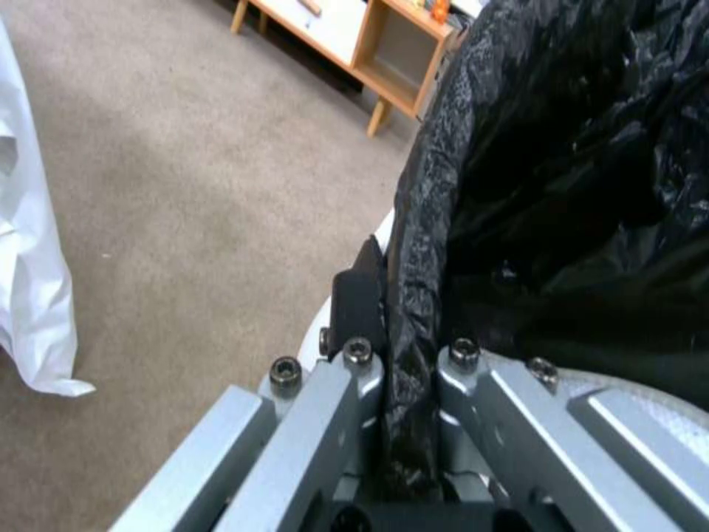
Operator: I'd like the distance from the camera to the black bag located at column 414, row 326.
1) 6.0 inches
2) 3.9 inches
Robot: 2
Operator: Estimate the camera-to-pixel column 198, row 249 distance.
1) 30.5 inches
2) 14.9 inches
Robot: 1
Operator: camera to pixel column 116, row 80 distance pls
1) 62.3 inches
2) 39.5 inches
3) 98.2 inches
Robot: 2
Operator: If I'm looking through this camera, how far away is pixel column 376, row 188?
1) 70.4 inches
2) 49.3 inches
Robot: 2
